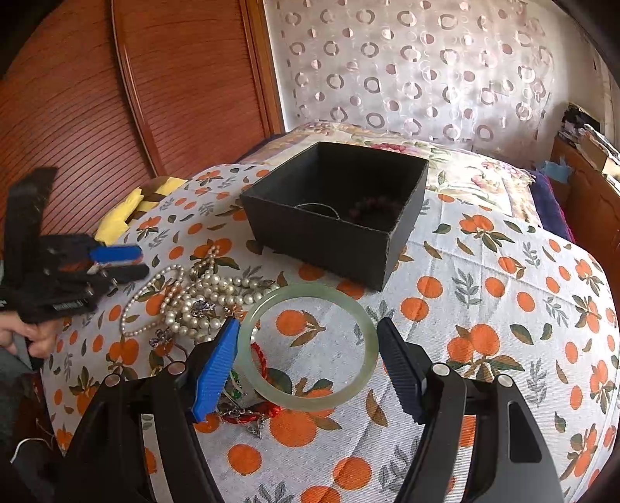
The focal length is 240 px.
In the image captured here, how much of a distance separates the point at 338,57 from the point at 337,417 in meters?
2.194

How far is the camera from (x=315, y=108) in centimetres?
186.4

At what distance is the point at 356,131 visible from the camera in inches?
47.12

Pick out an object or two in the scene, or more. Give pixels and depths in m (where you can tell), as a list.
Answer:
- table (504,294): 0.146 m
- black box (333,231): 0.152 m
- wooden wardrobe (116,96)
- jade bangle (306,344)
- yellow plush (128,208): 0.454 m
- bed (457,162): 0.870 m

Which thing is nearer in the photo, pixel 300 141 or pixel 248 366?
pixel 248 366

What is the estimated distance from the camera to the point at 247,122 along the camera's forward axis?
1.067 m

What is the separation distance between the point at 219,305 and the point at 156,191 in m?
0.522

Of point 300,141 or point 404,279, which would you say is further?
point 300,141

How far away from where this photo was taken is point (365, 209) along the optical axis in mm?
224

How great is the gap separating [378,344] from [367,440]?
0.202 feet

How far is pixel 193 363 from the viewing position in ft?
0.243

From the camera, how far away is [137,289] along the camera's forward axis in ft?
0.679

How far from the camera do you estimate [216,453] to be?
10.2 cm

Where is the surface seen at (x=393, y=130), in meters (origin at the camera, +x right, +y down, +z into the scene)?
(0.718, -1.101, 1.704)

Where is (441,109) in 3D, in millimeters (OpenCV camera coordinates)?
(1034, -1180, 1365)

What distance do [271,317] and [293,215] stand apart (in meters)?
0.075

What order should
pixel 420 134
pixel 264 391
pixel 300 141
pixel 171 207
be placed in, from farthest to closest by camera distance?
1. pixel 420 134
2. pixel 300 141
3. pixel 171 207
4. pixel 264 391

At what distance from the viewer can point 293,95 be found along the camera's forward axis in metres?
1.831
